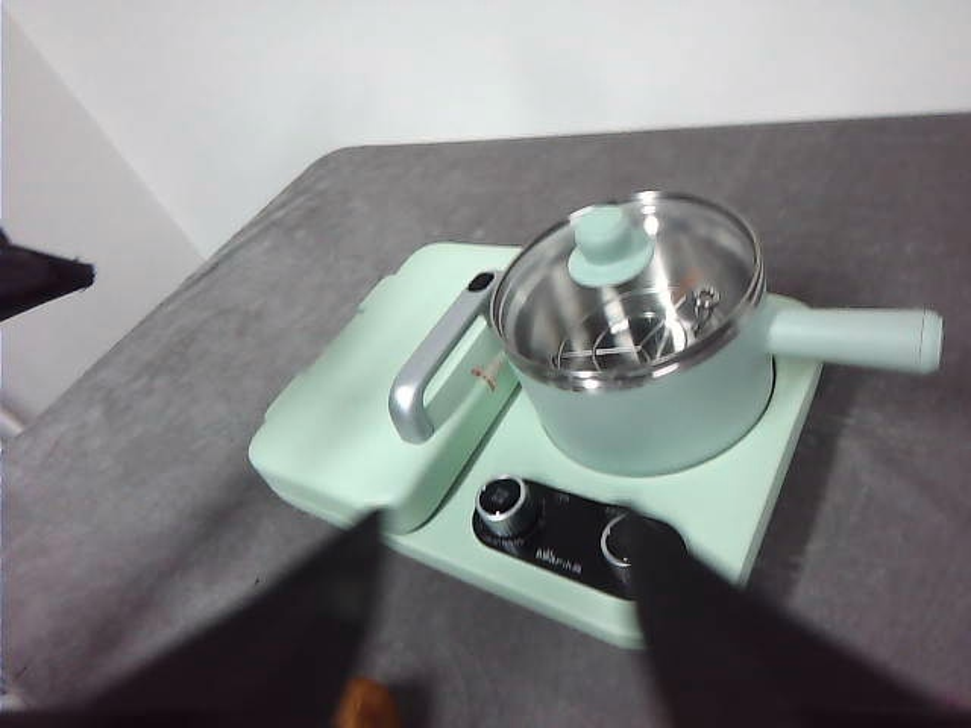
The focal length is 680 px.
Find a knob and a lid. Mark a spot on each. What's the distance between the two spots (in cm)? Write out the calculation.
Knob: pixel (507, 508), depth ≈ 40.4 cm
Lid: pixel (639, 287), depth ≈ 38.2 cm
Difference across the image ≈ 14.8 cm
Depth difference = 40.4 − 38.2 = 2.2 cm
Straight-line distance = √(difference across the image² + depth difference²) = √(14.8² + 2.2²) = 15.0 cm
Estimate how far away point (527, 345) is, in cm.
42.1
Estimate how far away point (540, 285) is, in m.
0.435
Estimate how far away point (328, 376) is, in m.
0.534
